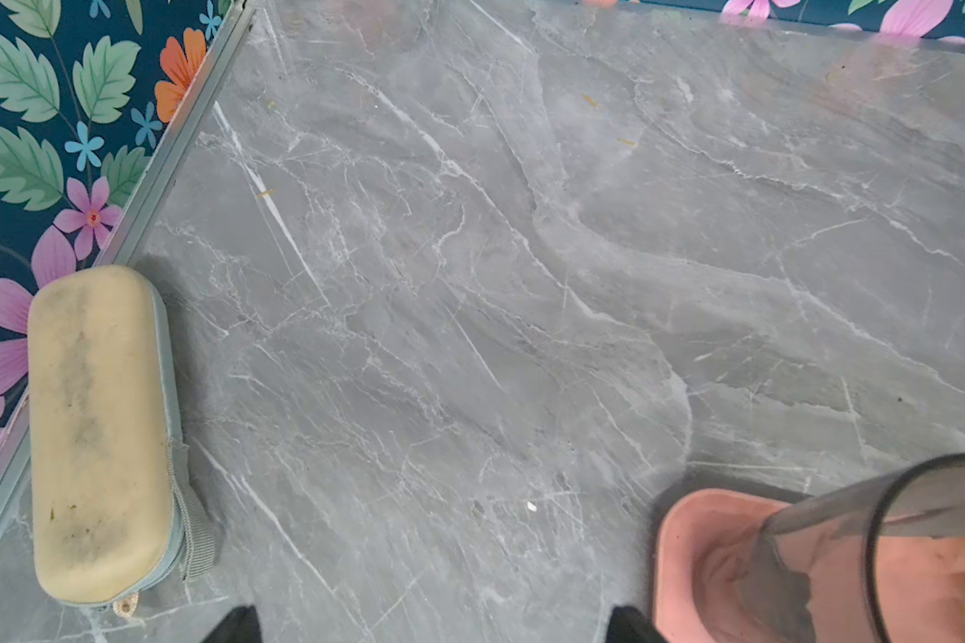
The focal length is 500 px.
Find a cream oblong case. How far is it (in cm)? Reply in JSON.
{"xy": [117, 512], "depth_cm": 24.8}
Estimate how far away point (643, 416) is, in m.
0.301
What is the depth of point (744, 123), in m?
0.378
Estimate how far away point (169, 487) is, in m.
0.259
